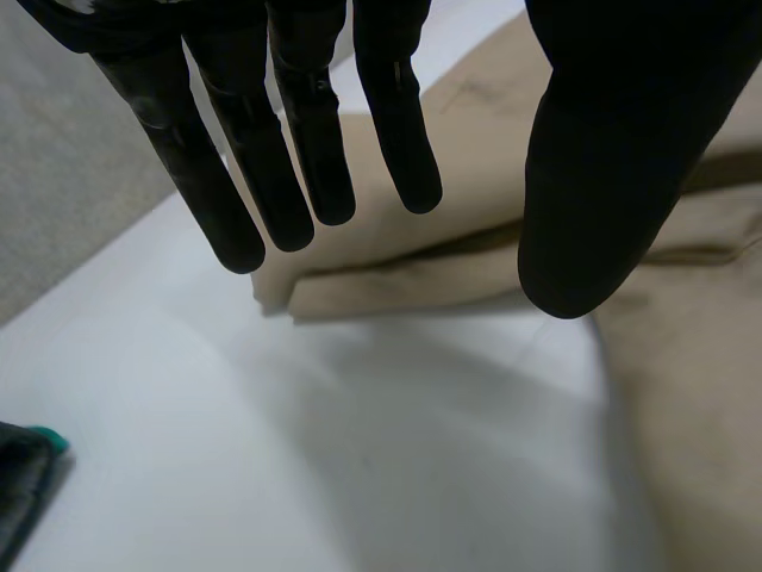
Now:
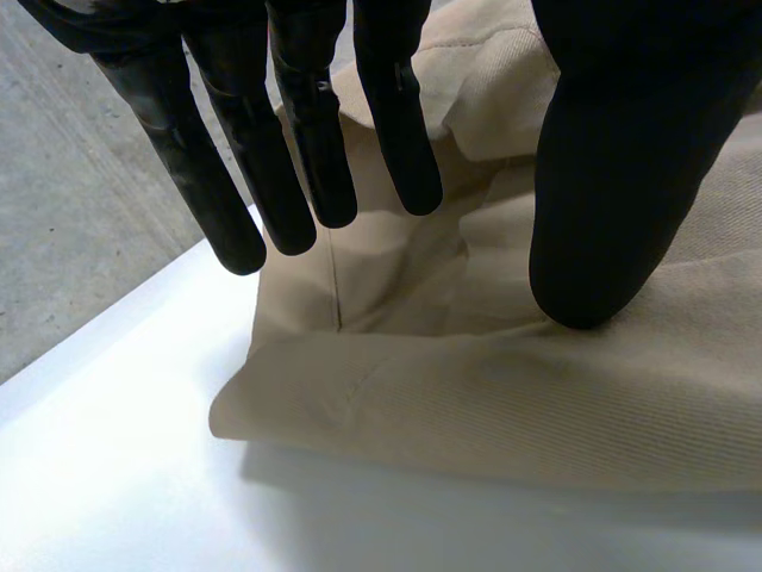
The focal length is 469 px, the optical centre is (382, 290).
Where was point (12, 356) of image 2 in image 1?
[86, 245]
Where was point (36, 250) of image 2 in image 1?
[97, 160]
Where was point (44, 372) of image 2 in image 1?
[117, 257]
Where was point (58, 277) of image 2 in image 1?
[115, 182]
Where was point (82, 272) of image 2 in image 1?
[133, 178]
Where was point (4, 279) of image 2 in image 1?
[75, 183]
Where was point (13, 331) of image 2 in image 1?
[85, 225]
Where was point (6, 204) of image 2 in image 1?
[71, 121]
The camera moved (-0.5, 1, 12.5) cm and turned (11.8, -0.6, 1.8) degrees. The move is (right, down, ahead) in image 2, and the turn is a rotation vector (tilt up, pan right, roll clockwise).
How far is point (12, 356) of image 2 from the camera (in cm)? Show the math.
In image 1: (86, 245)
Lens distortion: small
Corrected for the turn = (86, 245) rotated by (-11.8, 0.6, -1.8) degrees = (92, 351)
Parallax in x = 92 - 12 = 80 px
Pixels from centre = 92 - 382 = -290 px
Depth = (focal length × move right - pixels from centre × move ahead) / parallax = (469 × (-0.5) - (-290) × 12.5) / 80 = (-234.5 - (-3625)) / 80 = 3390.5 / 80 = 42.4 cm
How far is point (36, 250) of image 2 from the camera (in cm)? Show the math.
In image 1: (97, 160)
Lens distortion: small
Corrected for the turn = (97, 160) rotated by (-11.8, 0.6, -1.8) degrees = (110, 269)
Parallax in x = 110 - 36 = 74 px
Pixels from centre = 110 - 382 = -272 px
Depth = (focal length × move right - pixels from centre × move ahead) / parallax = (469 × (-0.5) - (-272) × 12.5) / 74 = (-234.5 - (-3400)) / 74 = 3165.5 / 74 = 42.8 cm
